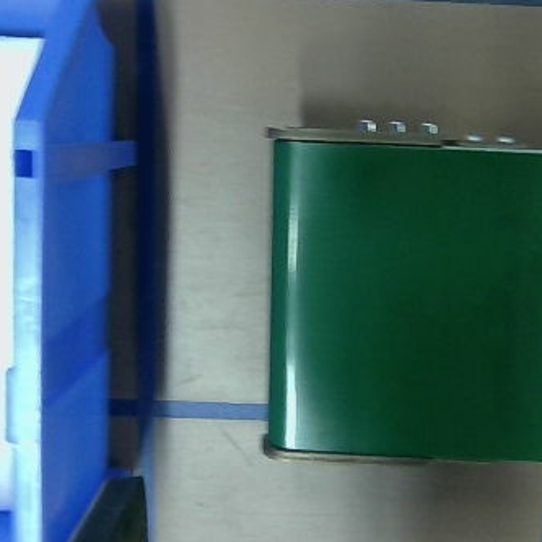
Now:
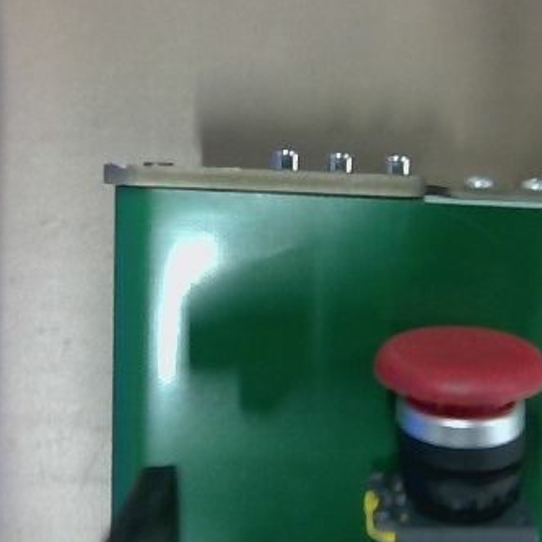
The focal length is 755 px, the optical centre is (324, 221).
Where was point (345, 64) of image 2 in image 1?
[391, 66]
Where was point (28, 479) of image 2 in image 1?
[192, 326]
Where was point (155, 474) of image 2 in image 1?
on the gripper
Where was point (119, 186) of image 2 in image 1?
[277, 139]
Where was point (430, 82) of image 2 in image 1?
[443, 77]
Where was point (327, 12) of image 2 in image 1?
[380, 34]
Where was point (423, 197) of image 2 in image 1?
[444, 147]
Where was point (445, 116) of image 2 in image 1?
[452, 98]
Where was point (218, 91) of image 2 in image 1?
[313, 83]
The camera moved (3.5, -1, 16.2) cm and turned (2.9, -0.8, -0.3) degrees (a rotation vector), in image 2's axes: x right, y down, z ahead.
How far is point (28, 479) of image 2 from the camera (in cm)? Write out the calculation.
In image 1: (192, 326)
Lens distortion: small
Corrected for the turn = (192, 326) rotated by (-2.9, 0.8, 0.3) degrees = (201, 364)
Shift in x = 201 − 28 = 173 px
Pixels from centre = 201 − 324 = -123 px
Depth = (focal length × move right − pixels from centre × move ahead) ÷ shift = (755 × 3.5 − (-123) × 16.2) ÷ 173 = (2642.5 − (-1992.6)) ÷ 173 = 4635.1 ÷ 173 = 26.8 cm
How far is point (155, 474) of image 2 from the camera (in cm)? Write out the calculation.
In image 1: it moves with the camera, so can't triangulate
Estimated depth ≈ 14.4 cm
